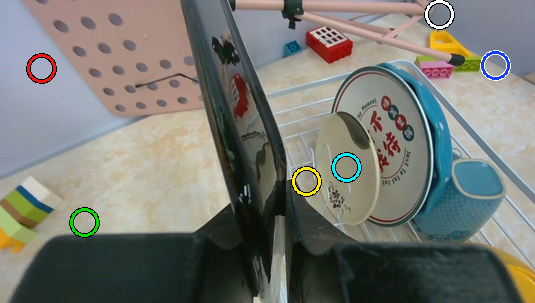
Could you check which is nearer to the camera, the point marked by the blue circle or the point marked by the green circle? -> The point marked by the green circle.
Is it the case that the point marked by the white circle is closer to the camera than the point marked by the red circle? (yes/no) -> No.
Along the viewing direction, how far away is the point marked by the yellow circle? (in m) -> 0.446 meters.
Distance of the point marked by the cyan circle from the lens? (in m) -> 0.359 meters.
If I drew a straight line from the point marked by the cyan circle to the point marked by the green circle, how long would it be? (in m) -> 0.422 meters.
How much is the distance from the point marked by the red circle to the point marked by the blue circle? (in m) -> 0.864 meters.
